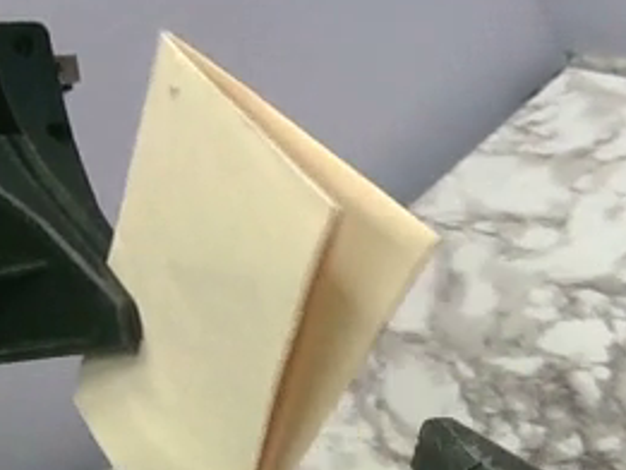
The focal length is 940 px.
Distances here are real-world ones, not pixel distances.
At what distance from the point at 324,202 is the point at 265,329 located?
32mm

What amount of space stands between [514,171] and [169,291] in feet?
2.360

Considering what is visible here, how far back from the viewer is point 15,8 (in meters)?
0.755

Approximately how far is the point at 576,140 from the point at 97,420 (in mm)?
716

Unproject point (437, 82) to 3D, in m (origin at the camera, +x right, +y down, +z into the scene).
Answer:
(0.120, -0.149, 0.974)

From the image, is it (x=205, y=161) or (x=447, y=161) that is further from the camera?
(x=447, y=161)

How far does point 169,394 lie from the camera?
0.711ft

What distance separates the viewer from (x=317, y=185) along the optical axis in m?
0.170

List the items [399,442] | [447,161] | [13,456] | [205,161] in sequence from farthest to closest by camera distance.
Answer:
[447,161]
[13,456]
[399,442]
[205,161]

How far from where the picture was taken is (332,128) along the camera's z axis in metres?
0.930

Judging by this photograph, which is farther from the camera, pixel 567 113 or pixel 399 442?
pixel 567 113

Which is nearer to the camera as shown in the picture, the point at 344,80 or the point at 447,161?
the point at 344,80

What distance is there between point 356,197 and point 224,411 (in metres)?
0.057

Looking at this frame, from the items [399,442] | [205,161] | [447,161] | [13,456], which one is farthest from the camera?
[447,161]

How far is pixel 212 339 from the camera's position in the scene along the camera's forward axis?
0.200m

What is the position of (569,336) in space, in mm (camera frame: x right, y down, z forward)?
(184, 75, 711)

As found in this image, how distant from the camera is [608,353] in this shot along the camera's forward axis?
0.684 m

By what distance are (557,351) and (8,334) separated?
52.3 cm

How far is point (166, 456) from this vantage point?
22.1 cm

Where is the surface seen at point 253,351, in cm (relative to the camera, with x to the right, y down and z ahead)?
(-1.2, 2.3, 18.9)

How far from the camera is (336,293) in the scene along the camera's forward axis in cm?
18.1

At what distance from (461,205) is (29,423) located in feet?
1.491

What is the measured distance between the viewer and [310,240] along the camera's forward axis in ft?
0.561
